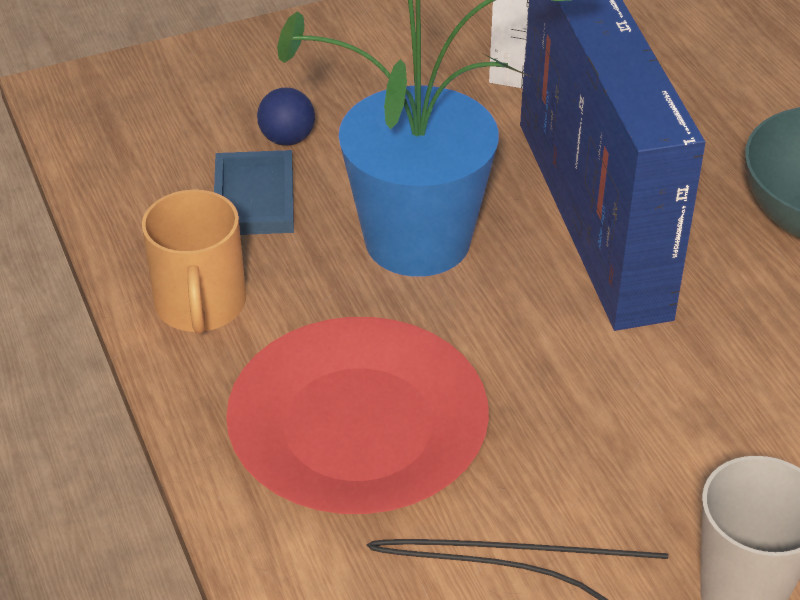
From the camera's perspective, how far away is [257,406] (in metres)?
1.282

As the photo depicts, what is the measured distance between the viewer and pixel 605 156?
1.303 m

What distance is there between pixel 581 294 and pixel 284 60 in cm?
33.6

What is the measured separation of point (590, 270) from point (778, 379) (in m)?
0.194

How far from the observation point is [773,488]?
44.46 inches

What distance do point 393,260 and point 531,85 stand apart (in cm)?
23.7

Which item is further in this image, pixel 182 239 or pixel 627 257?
pixel 182 239

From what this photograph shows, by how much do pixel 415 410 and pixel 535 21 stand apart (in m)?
0.399

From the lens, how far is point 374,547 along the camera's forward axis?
1.191m

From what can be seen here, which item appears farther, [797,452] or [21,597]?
[21,597]

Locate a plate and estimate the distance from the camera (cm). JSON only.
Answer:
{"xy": [357, 415], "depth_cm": 128.6}

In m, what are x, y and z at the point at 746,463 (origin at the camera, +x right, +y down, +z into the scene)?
(0.248, 0.117, 1.118)

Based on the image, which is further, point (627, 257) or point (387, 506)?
point (627, 257)

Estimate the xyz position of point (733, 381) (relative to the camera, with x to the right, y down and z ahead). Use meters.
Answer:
(0.281, 0.069, 1.318)

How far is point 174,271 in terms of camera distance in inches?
51.66

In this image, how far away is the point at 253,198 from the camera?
148.2 centimetres

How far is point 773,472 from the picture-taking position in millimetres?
1121

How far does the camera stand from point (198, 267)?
4.285ft
